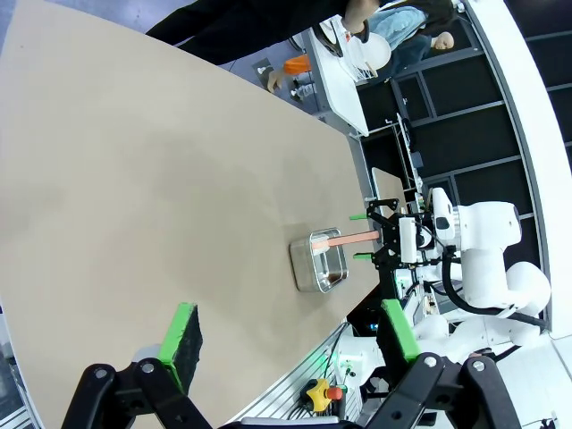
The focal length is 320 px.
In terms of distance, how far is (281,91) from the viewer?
2792 millimetres

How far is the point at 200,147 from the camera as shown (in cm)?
49.0

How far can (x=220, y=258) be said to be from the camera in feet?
1.563

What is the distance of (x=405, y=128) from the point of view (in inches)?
162.99

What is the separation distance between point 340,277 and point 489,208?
0.374 metres

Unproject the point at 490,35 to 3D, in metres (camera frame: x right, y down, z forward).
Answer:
(2.632, -2.371, 3.100)

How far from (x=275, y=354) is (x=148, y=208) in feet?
1.095

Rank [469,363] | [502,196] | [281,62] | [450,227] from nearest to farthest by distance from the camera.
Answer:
1. [469,363]
2. [450,227]
3. [281,62]
4. [502,196]

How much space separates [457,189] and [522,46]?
2.195 meters

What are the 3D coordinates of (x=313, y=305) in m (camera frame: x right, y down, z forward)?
(0.061, 0.188, 0.696)

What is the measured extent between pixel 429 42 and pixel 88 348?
2.712 m

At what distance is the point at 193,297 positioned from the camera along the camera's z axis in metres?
0.414

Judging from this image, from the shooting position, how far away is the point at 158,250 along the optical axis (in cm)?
38.1

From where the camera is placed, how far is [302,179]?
0.786 meters

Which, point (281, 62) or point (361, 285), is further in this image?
point (281, 62)

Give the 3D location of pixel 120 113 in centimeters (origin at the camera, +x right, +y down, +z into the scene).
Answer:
(-21.2, -13.6, 36.4)

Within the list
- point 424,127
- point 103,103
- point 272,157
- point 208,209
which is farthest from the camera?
point 424,127

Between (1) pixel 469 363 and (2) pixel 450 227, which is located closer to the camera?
(1) pixel 469 363

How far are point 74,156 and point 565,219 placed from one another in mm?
4516

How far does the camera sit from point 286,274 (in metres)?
0.627

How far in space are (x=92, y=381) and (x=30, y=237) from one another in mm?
245

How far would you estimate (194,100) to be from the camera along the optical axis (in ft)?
1.621

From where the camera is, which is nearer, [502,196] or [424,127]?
[502,196]
